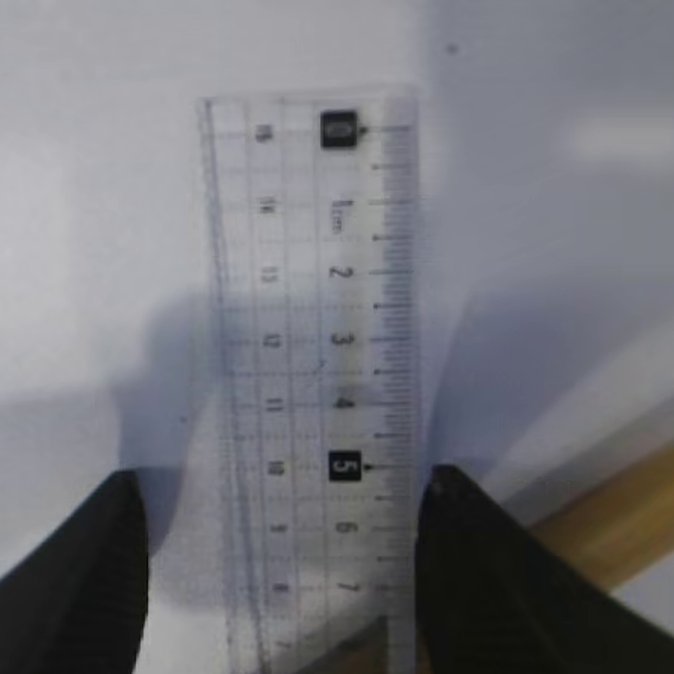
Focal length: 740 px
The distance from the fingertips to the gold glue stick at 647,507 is 5.8 cm.
